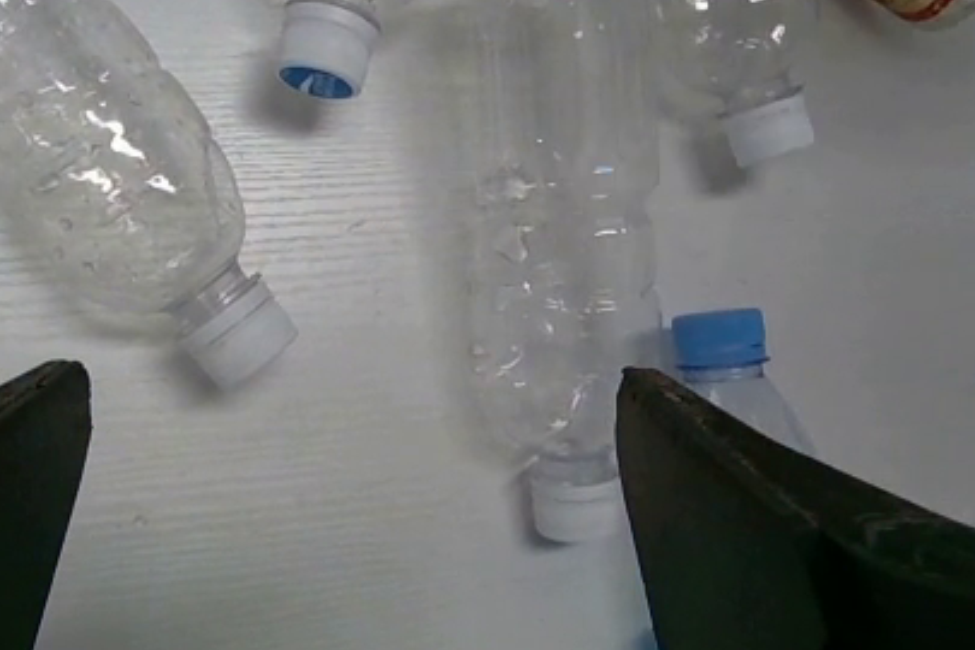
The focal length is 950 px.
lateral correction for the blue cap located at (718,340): Right.
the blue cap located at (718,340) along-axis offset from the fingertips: 12 centimeters.
